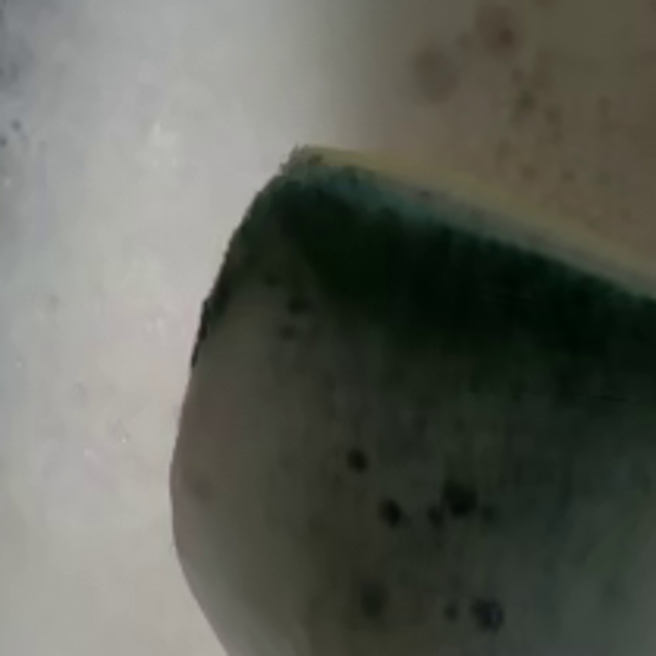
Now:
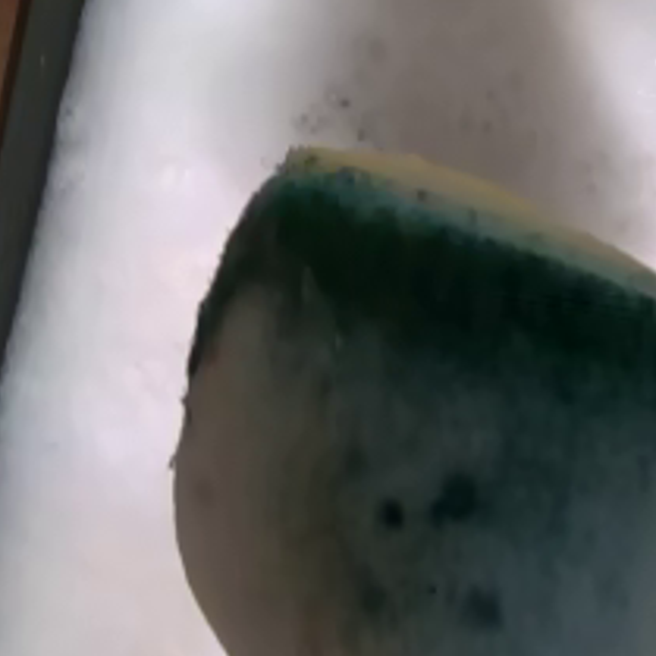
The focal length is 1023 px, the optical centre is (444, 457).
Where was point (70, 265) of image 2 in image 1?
[1, 263]
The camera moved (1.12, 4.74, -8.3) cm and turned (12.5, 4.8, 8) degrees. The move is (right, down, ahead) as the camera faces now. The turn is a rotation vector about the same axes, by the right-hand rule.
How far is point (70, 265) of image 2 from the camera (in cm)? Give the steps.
Same point in image 1: (1, 263)
Lens distortion: small
With the camera's turn undone = (1, 263) rotated by (-12.5, -4.8, -8) degrees = (-107, 556)
Shift in y = 556 - 265 = 291 px
Pixels from centre = 556 - 457 = 99 px
Depth = (focal length × move down - pixels from centre × move ahead) / shift = (1023 × 4.74 - 99 × (-8.3)) / 291 = (4849.02 - (-821.7)) / 291 = 5670.72 / 291 = 19.5 cm
